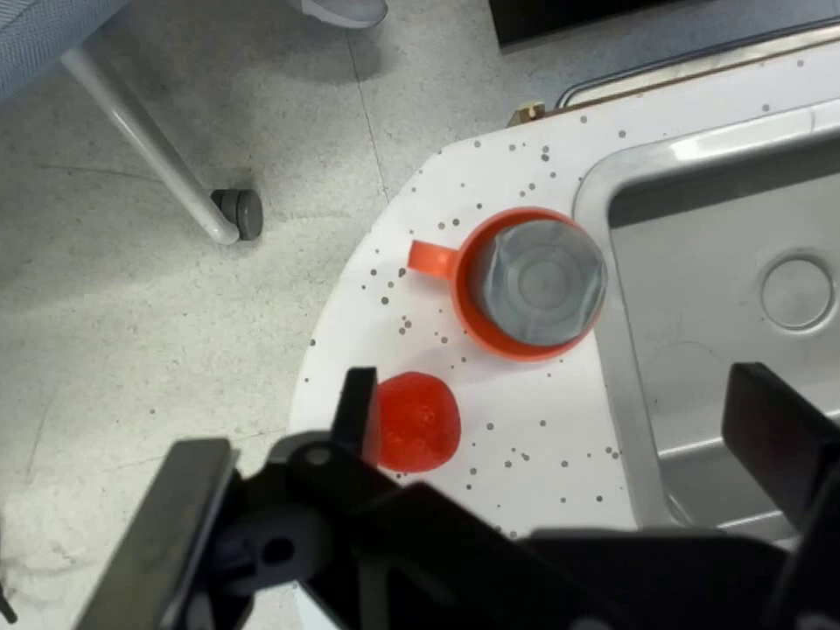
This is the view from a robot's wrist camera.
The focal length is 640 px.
In a mirrored, selfie-style preview of this shot, which way from the round drain is the orange handled cup: right or left?
Answer:
Right.
To bring the orange handled cup toward the round drain, should the gripper drag it leftward in the image?
Answer:
No.
Would it be correct to say the round drain sits farther from the lens than the orange handled cup?
Answer:
Yes.
